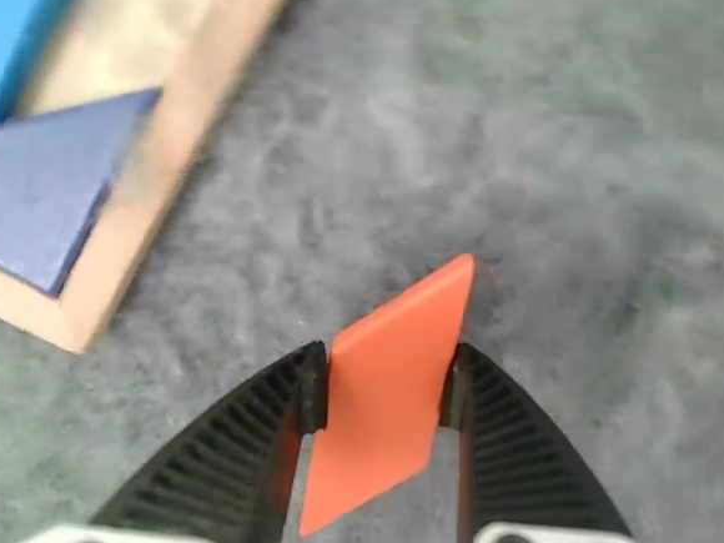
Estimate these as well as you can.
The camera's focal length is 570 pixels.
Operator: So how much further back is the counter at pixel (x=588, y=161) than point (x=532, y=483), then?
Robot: 3.9 cm
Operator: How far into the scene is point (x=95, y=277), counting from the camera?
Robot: 12.6 cm
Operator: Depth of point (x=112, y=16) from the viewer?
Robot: 11.6 cm
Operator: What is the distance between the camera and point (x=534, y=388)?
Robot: 14.3 cm
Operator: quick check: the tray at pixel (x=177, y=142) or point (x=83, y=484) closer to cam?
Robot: The tray at pixel (x=177, y=142)
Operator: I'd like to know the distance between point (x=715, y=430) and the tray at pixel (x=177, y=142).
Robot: 15.0 cm
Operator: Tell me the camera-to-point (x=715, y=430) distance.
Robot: 14.8 cm
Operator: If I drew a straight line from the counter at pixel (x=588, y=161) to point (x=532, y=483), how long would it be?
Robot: 7.3 cm
